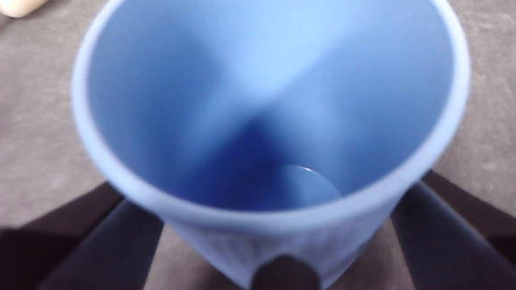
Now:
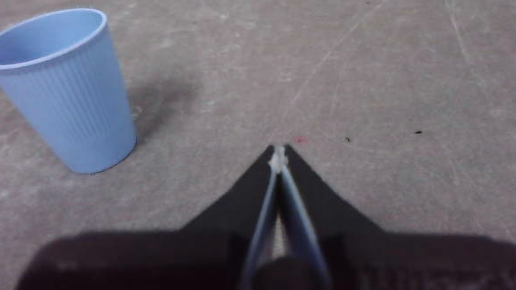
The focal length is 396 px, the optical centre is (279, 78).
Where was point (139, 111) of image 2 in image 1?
hidden
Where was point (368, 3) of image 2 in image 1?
out of view
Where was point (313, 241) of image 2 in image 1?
on the gripper
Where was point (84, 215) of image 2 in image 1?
out of view
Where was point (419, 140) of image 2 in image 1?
out of view
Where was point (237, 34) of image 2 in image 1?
out of view
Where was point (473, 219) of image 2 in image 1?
out of view
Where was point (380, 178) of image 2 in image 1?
out of view
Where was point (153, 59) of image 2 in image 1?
hidden
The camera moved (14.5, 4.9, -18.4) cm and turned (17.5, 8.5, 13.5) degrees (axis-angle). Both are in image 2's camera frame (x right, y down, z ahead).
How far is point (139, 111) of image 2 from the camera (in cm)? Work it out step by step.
In image 1: hidden, so can't triangulate
Depth ≈ 36.5 cm
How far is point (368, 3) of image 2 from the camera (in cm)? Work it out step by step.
In image 1: out of view, so can't triangulate
Depth ≈ 49.0 cm
